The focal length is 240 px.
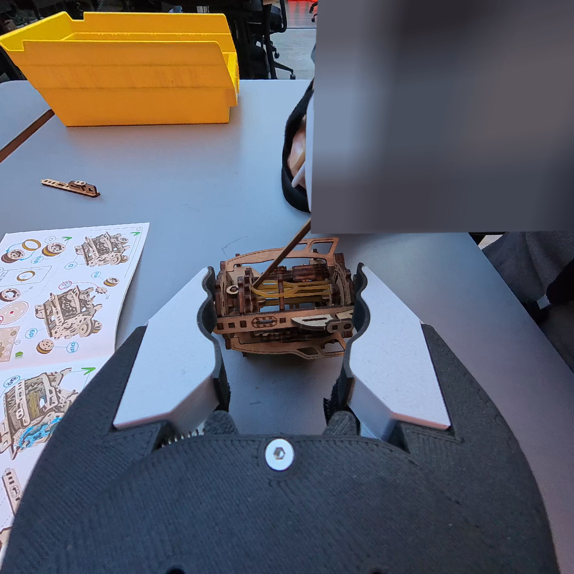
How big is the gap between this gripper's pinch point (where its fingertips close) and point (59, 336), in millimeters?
184

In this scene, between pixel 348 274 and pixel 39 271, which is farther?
pixel 39 271

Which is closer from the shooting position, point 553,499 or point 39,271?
point 553,499

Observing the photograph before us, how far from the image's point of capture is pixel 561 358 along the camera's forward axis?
186 mm

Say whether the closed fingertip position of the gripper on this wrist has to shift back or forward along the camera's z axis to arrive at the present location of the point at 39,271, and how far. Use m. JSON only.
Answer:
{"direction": "forward", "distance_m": 0.070}

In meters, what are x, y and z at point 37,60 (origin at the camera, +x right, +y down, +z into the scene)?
(-0.331, -0.300, 0.320)

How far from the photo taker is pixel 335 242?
0.160 m

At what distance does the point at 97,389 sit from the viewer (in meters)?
0.068

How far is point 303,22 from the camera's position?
413.5 cm

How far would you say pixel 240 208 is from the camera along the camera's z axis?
0.933 feet

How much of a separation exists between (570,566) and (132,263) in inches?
13.81

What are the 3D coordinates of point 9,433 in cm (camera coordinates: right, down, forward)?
(-17.0, 8.9, 14.7)

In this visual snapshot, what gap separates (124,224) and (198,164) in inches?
5.42

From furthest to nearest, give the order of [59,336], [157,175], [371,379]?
[157,175] > [59,336] > [371,379]

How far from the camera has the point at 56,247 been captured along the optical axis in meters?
0.242

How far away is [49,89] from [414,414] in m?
0.571

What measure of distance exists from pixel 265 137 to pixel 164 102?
16.5 centimetres

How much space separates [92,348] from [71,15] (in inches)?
156.38

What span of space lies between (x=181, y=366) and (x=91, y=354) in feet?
0.515

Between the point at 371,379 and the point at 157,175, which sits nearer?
the point at 371,379

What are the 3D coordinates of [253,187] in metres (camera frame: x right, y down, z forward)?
(-0.042, -0.127, 0.308)

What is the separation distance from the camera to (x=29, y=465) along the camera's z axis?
13.9cm

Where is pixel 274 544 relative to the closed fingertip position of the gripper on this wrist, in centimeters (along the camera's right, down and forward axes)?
(-0.2, 5.6, -11.3)

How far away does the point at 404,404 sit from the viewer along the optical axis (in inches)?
2.47

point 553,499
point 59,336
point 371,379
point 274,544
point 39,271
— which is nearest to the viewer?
point 274,544

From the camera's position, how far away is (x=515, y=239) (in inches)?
9.37

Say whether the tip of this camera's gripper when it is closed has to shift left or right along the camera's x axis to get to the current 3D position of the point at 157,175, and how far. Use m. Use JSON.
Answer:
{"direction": "left", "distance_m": 0.173}
